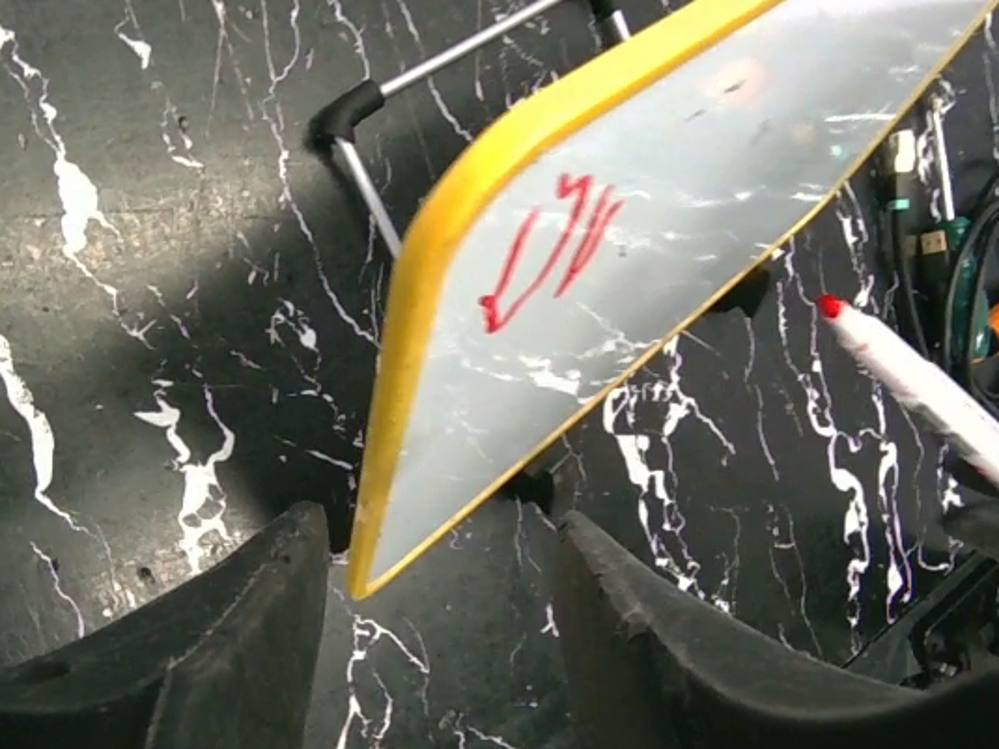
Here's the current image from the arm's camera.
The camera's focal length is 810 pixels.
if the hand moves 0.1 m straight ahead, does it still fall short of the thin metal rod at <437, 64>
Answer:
yes
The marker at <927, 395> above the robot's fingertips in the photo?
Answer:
Yes.
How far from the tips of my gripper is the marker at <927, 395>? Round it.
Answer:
It measures 0.11 m.
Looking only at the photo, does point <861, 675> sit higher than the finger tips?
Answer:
No.
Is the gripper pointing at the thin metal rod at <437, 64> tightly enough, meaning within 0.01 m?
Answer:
no
